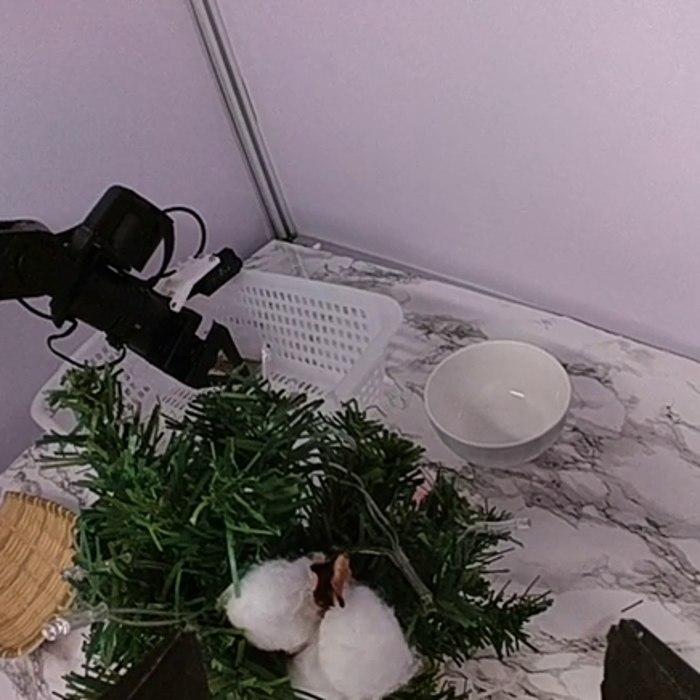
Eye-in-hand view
Q1. Tell me the gap between the fingertips and the white cotton boll at (366, 654). Round it. Reply in plain English.
A1. About 0.05 metres.

Q2. Vertical offset of the fluffy white tuft at (309, 678) w.r.t. gripper axis, gripper frame. Round it. Reply in plain English.
A2. Estimate: 0.05 metres down.

Q3. Do we move right or left to line up with the white bowl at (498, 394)? Reply in plain English.
A3. Confirmed: right.

Q4. After a 0.2 metres push forward along its pointing axis, is the end effector still shy of the white bowl?
A4. Yep.

Q5. How far is the fluffy white tuft at (309, 678) displaced sideways from the gripper fingers? Round it. Reply in plain English.
A5. About 0.03 metres to the left, I think.

Q6. How far ahead along the tool axis is the fluffy white tuft at (309, 678) from the TCP? Round it. Reply in plain English.
A6. Estimated 0.03 metres.

